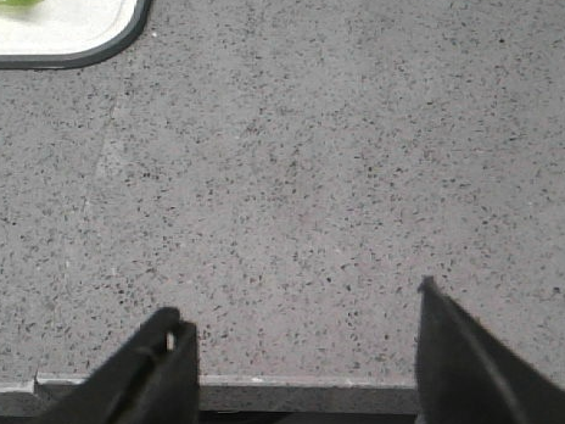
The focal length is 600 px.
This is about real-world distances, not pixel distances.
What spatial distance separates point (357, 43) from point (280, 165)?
10.8 cm

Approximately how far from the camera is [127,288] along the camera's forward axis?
0.287 metres

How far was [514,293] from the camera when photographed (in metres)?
0.274

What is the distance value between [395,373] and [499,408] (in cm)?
18.6

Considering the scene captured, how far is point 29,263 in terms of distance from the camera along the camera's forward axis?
29.8 centimetres

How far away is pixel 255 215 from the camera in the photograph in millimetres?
306

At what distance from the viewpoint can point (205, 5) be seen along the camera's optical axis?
0.406 m

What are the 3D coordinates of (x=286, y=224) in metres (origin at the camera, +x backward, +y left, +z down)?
(-0.302, -0.002, 0.006)

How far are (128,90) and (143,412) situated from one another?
0.997 ft

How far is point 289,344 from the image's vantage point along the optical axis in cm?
26.6

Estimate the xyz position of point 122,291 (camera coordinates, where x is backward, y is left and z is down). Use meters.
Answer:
(-0.286, 0.075, 0.037)

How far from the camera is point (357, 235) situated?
0.296 meters

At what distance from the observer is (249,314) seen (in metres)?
0.275

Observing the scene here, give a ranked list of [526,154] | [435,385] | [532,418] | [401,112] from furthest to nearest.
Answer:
1. [401,112]
2. [526,154]
3. [435,385]
4. [532,418]

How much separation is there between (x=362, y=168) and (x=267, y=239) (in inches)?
2.58

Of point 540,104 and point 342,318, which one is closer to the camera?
point 342,318

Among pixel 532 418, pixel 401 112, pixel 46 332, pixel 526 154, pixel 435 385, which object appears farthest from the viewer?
pixel 401 112

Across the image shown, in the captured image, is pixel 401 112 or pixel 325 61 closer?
pixel 401 112

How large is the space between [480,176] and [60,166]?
226mm

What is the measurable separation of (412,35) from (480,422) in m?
0.330

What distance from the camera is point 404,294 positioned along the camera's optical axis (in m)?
0.276

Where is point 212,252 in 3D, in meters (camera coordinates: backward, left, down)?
(-0.295, 0.034, 0.020)

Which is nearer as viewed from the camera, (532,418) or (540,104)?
(532,418)
